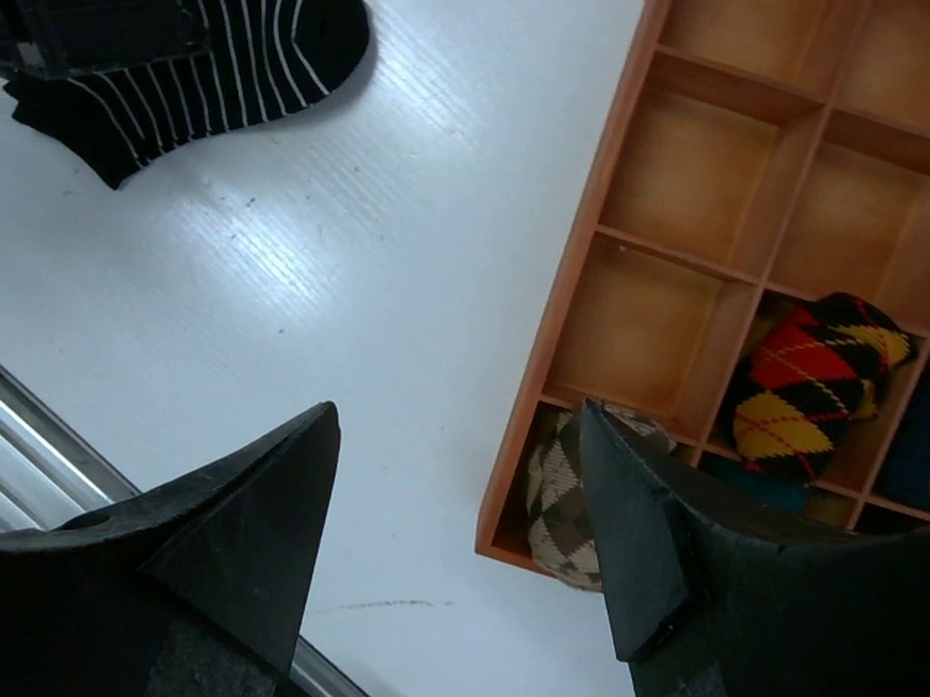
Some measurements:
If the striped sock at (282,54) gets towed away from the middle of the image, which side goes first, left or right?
left
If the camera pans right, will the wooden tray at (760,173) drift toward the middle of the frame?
yes
